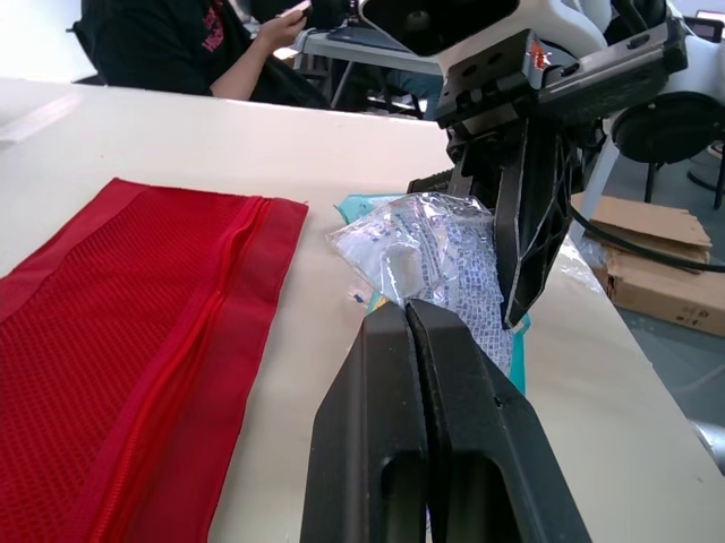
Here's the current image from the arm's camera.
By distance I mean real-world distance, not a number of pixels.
> distance from the spot at <656, 402> to the spot at <597, 350>? Tell me briefly.
Straight line: 44 millimetres.
> How far into the scene is the spot at <423, 386>, counting from the camera? Tell me briefly.
About 69 millimetres.
> Distance from camera: which is greater, the spot at <182, 509> or the spot at <656, 402>? Tell me briefly.
The spot at <656, 402> is the more distant one.
> From this vantage point, how far off is the spot at <352, 232>? Tell me briefly.
The depth is 116 millimetres.
